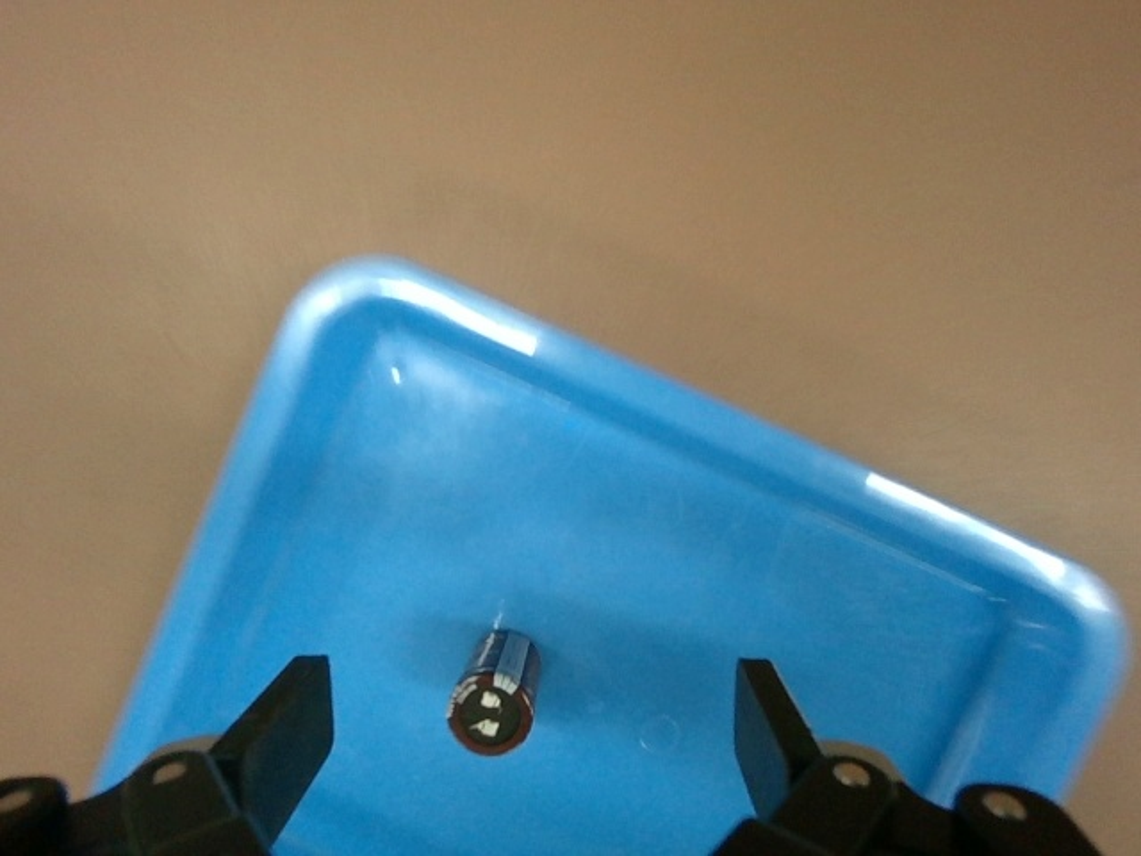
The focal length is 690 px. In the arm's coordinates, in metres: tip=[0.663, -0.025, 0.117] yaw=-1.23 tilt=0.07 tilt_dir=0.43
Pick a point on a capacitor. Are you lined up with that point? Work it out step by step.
Capacitor: at (494, 689)
Spot straight below the gripper: (552, 588)
Gap right in the image ≈ -0.017 m
Gap up in the image ≈ -0.021 m
Image right, in the arm's axes = (cos(yaw), sin(yaw)) = (cos(-1.23), sin(-1.23)) = (0.334, -0.942)
Image up, in the arm's axes = (-sin(yaw), cos(yaw)) = (0.942, 0.334)
Move = gap right · image right + gap up · image up = -0.017 · (0.334, -0.942) + (-0.021) · (0.942, 0.334) = (-0.025, 0.009) m
Target = tip + move = (0.663, -0.025) + (-0.025, 0.009) = (0.638, -0.016) m
Distance to move = √((-0.025)² + 0.009²) = 0.027 m
Lined up (within 0.02 m)? 0.027 ≥ 0.02, so no
